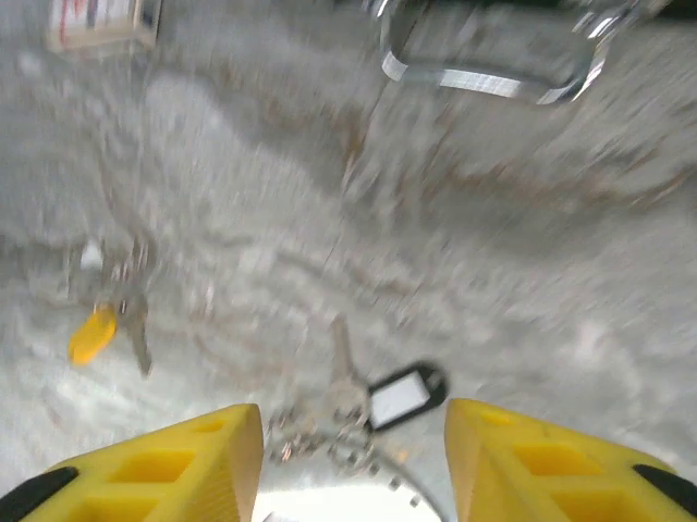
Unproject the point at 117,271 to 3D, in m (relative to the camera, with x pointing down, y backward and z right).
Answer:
(0.007, -0.279, -0.154)

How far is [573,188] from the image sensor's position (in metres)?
0.19

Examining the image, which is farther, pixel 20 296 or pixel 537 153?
pixel 20 296

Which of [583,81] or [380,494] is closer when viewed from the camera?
[583,81]

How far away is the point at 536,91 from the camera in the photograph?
19.2 cm

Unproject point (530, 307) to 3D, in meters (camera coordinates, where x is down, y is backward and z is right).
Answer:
(0.020, -0.188, 0.080)

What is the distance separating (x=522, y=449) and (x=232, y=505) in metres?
0.05

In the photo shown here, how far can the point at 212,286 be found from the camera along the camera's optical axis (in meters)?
0.25

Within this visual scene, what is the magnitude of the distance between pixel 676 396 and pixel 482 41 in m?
0.18

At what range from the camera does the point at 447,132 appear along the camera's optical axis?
20.9 centimetres

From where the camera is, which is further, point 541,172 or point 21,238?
point 21,238

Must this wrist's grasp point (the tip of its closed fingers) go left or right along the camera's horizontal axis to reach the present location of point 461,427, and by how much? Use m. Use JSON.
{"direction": "right", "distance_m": 0.020}

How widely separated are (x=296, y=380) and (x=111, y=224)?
6.73 inches

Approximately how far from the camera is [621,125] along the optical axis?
18.2 centimetres

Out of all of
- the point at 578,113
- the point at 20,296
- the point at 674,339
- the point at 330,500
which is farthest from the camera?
the point at 20,296

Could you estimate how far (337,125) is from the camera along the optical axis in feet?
0.76

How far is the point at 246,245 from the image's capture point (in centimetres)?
24.5

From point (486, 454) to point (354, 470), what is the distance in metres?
0.16

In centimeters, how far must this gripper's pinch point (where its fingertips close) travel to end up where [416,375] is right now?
11.5

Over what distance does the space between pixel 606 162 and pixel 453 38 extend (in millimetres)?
96

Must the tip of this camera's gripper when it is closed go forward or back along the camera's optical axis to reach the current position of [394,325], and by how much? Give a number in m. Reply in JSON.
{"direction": "forward", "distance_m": 0.115}

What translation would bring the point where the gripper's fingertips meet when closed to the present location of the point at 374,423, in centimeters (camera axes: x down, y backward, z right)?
(4.4, -11.4, 1.1)

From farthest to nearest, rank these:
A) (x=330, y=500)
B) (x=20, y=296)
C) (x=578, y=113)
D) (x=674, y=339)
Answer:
(x=20, y=296), (x=330, y=500), (x=578, y=113), (x=674, y=339)

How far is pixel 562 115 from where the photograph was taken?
19.1 centimetres

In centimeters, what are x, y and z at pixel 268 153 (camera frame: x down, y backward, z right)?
(-6.2, -24.6, -4.7)

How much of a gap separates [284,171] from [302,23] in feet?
0.29

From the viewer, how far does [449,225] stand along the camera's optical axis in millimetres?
204
